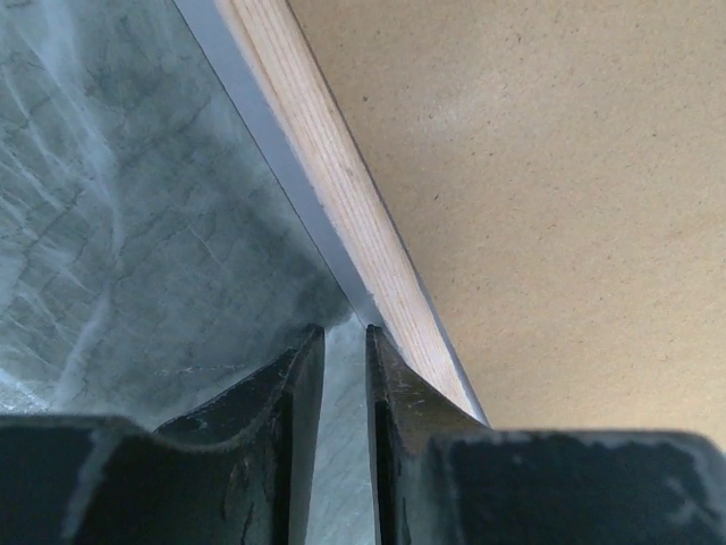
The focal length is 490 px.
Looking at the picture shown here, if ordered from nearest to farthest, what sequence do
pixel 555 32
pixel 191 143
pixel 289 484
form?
1. pixel 289 484
2. pixel 191 143
3. pixel 555 32

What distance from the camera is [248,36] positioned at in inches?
3.95

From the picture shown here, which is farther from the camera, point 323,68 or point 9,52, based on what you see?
point 323,68

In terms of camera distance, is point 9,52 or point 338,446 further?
point 338,446

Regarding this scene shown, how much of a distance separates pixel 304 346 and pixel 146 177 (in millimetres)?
53

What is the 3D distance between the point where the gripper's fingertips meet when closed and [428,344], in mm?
28

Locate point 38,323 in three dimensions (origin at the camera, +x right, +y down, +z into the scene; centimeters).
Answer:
(-7.0, 1.1, 10.5)

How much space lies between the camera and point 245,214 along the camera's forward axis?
12.4cm

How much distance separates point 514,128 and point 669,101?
55mm

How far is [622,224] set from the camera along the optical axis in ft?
0.56

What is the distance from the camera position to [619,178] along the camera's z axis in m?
0.16

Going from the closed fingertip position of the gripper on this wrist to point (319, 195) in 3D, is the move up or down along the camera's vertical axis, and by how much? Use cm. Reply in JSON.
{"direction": "up", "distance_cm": 3.6}

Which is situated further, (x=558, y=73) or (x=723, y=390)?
(x=723, y=390)

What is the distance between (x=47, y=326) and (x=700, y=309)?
230 mm

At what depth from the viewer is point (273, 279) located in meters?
0.14

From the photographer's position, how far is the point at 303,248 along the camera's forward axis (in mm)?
138

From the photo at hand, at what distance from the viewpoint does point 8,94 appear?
3.48 inches

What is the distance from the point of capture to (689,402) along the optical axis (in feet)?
0.76

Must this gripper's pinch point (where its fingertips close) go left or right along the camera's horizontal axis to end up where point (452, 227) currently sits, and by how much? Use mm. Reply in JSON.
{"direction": "right", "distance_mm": 34}

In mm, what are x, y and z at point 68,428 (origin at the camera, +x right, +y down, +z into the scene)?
(-21, 11, 34)

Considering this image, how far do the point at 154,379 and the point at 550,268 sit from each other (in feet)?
0.43

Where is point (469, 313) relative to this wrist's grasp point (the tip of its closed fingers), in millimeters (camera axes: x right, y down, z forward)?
(43, -4, 22)

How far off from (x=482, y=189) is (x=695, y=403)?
174 millimetres

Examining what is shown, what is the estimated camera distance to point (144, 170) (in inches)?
4.19

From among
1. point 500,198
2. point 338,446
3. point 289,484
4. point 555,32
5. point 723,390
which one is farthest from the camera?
point 723,390

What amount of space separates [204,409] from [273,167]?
0.06 meters

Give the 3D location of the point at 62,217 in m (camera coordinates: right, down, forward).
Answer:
(-0.062, -0.011, 0.101)
